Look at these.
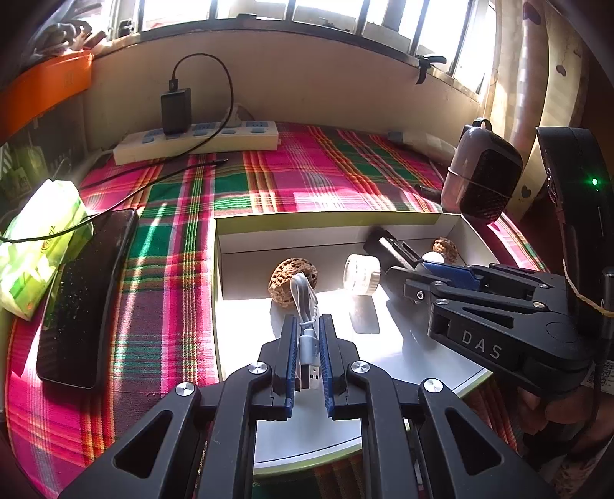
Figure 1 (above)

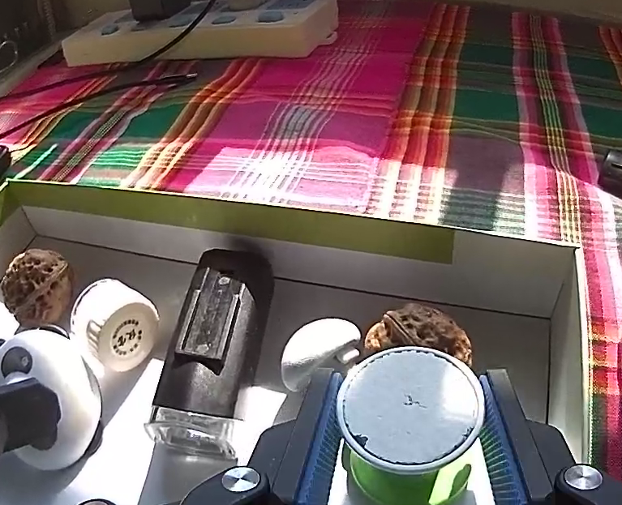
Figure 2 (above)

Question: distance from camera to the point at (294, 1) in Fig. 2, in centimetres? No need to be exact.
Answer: 36 cm

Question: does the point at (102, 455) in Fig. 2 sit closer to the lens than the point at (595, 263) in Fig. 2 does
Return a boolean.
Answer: true

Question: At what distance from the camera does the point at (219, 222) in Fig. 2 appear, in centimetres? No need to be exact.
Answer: 17 cm

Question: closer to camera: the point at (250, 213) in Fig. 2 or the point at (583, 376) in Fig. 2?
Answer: the point at (583, 376) in Fig. 2

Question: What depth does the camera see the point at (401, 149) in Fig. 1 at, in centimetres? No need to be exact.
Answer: 43 cm

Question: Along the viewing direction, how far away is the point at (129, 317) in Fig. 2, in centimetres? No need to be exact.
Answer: 16 cm

